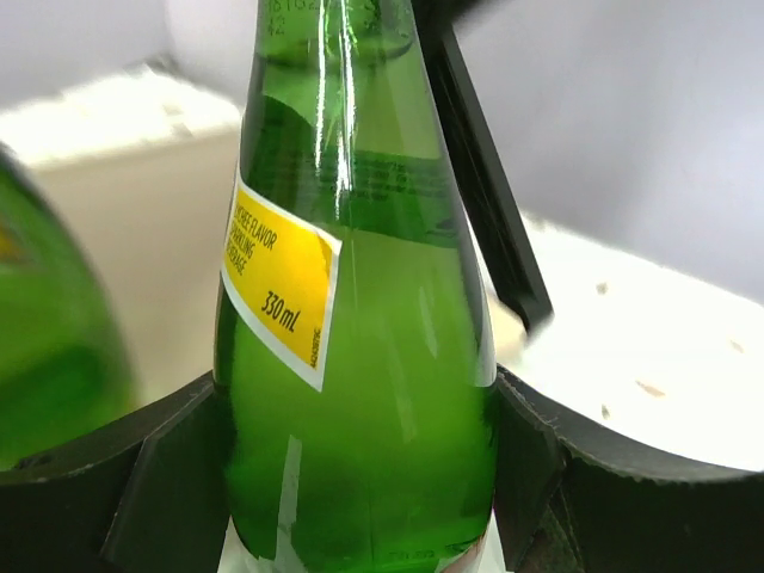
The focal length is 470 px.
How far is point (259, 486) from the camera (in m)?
0.091
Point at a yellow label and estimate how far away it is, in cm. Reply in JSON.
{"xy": [279, 259], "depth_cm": 8.0}
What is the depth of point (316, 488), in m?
0.086
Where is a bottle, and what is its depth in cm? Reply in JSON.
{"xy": [356, 367], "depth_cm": 8.1}
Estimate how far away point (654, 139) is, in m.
0.315
